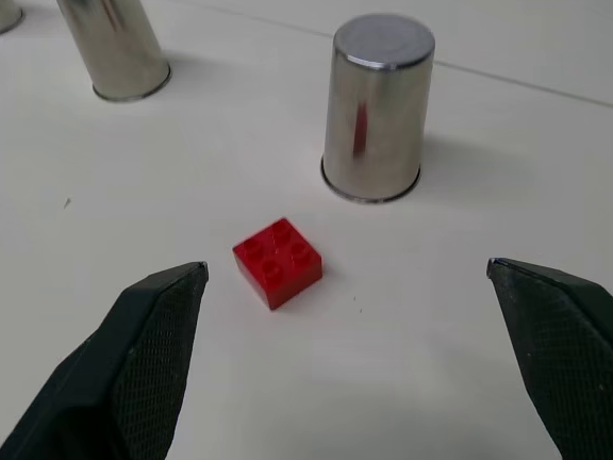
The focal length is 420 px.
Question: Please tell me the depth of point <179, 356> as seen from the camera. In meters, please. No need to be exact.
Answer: about 0.08 m

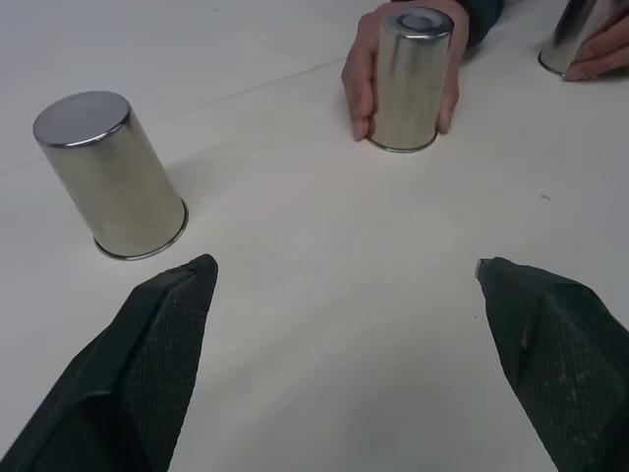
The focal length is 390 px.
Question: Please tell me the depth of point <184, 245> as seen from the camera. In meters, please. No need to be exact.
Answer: about 0.24 m

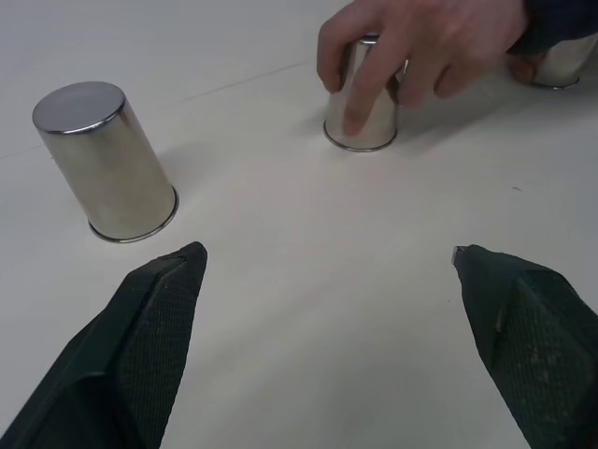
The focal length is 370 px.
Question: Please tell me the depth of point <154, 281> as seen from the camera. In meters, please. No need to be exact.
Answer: about 0.07 m

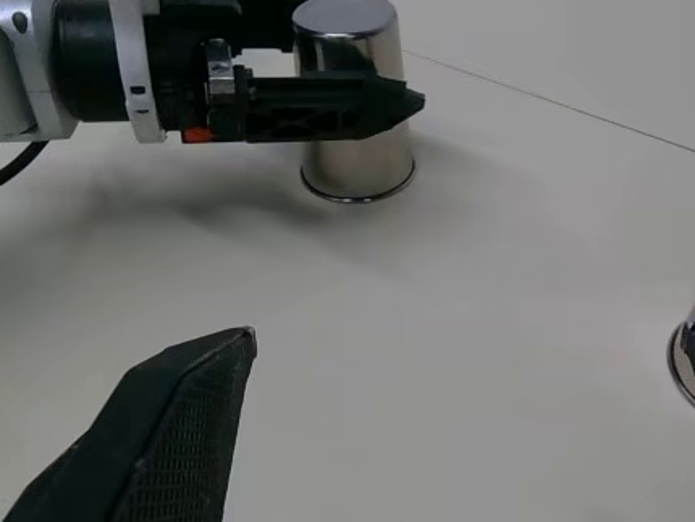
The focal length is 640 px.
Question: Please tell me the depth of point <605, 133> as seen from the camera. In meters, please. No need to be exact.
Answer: about 0.34 m

